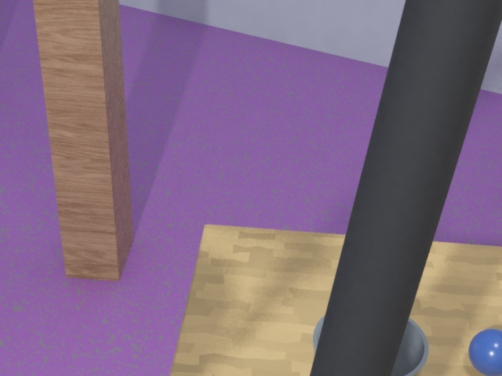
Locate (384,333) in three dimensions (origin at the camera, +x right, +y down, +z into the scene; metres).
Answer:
(0.064, 0.069, 0.425)

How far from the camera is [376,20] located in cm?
326.0

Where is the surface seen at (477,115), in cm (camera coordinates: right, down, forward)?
(77.2, -24.8, 303.9)

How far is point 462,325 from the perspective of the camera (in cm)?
80.3

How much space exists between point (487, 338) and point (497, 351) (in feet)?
0.045

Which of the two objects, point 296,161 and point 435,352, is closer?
point 435,352

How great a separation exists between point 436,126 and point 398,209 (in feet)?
0.138

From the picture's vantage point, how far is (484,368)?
2.407ft

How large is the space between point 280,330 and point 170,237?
1.653m

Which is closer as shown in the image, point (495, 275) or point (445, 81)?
point (445, 81)

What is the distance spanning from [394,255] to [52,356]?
1.755 metres

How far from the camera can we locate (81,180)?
2.099 m

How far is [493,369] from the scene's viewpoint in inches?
28.76

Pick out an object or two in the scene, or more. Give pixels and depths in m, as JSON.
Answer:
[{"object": "ball", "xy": [487, 352], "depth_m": 0.729}]

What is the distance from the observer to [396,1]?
125.39 inches

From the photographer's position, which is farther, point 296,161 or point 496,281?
point 296,161

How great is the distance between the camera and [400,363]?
2.185 feet

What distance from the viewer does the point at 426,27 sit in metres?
0.357
